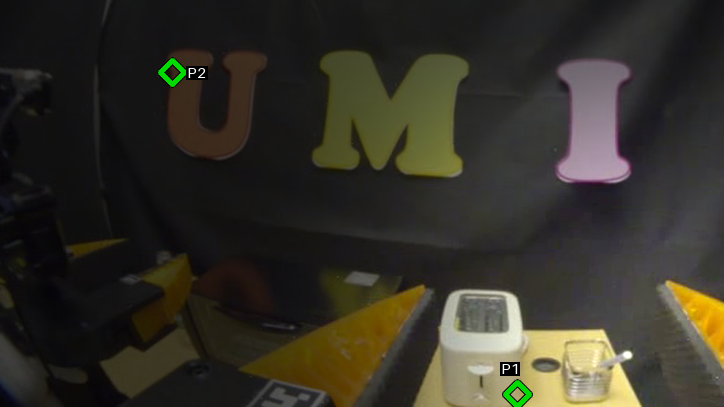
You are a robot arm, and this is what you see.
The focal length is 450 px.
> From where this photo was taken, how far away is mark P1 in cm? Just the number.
61.7
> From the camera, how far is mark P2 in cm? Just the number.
114.8
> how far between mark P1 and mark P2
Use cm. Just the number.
121.2
